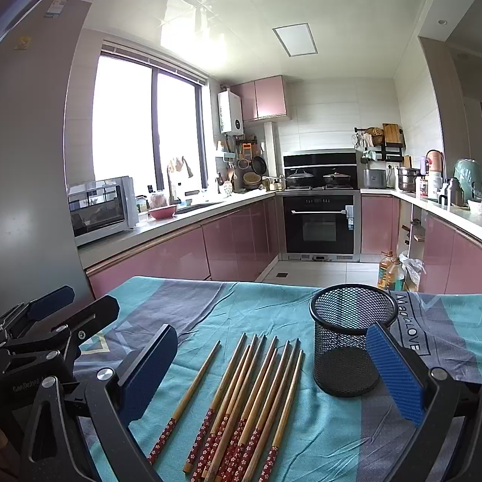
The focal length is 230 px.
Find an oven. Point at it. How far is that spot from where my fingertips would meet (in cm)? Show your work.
Where the fingertips would meet: at (272, 326), depth ≈ 12.9 cm
Oven: at (322, 222), depth ≈ 237.1 cm
Forward = object depth - fingertip depth = 237.1 - 12.9 = 224.2 cm
Right of the fingertips ≈ 53.7 cm
Down from the fingertips ≈ -44.7 cm
Total distance = sqrt(forward^2 + right^2 + down^2) = sqrt(224.2^2 + 53.7^2 + (-44.7)^2) = 234.8 cm
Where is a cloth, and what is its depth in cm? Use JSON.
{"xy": [341, 444], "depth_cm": 15.8}
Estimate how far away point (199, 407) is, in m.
0.21
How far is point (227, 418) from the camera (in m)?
0.19
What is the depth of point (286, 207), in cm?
241.8
